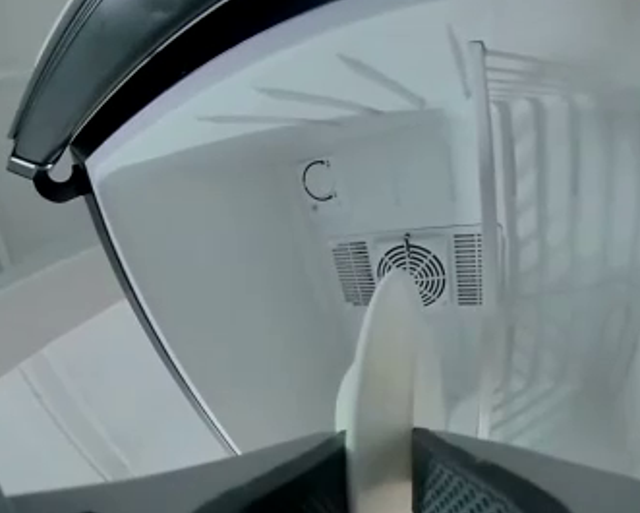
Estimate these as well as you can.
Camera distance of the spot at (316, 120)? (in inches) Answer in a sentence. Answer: The distance from the camera to the spot at (316, 120) is 8.8 inches.
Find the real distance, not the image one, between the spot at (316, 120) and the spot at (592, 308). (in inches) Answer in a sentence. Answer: distance from the spot at (316, 120) to the spot at (592, 308) is roughly 12.8 inches
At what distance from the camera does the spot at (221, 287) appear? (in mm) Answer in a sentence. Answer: From the lens, the spot at (221, 287) is about 268 millimeters away.
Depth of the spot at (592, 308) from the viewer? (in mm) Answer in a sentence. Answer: The z-distance from the camera to the spot at (592, 308) is 217 millimeters.
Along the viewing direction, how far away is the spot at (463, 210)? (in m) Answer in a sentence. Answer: The camera sees the spot at (463, 210) at a depth of 0.265 meters.
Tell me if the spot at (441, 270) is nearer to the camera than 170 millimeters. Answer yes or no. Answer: No.
